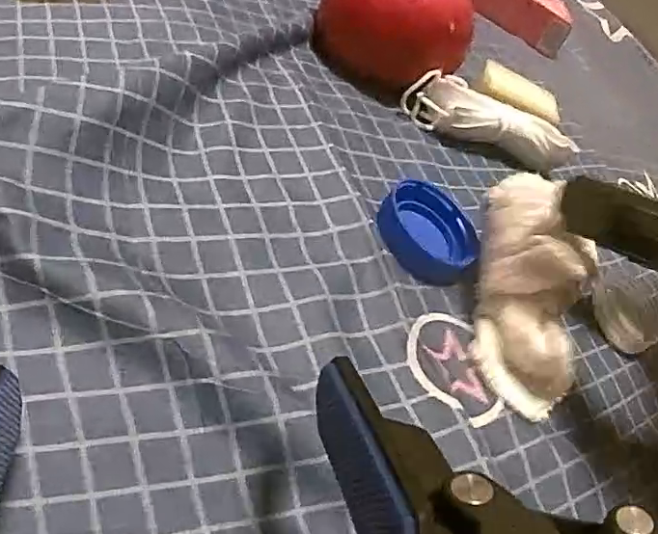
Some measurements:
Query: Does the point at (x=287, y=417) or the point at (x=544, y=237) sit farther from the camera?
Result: The point at (x=544, y=237) lies farther out.
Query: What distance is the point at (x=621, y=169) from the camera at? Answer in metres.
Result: Depth: 0.37 m.
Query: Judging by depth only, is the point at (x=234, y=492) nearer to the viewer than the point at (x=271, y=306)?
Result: yes
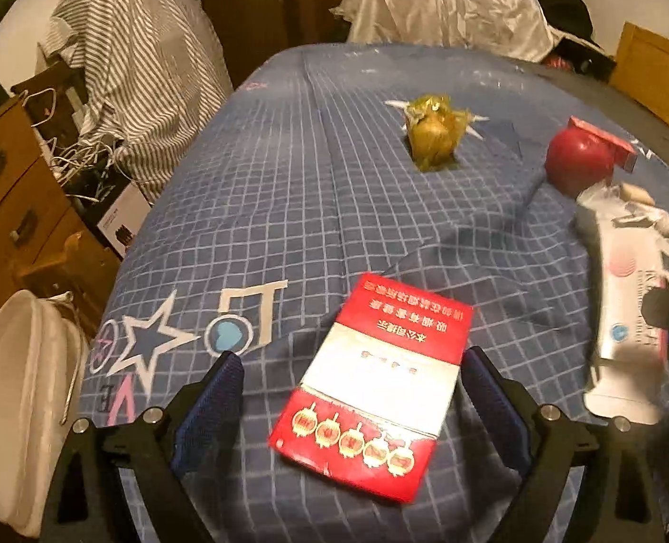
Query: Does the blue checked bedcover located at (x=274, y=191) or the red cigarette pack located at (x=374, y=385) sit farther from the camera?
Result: The blue checked bedcover lies farther out.
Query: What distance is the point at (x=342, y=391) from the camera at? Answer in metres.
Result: Depth: 0.09 m.
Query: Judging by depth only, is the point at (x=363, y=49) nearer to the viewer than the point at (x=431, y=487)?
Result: no
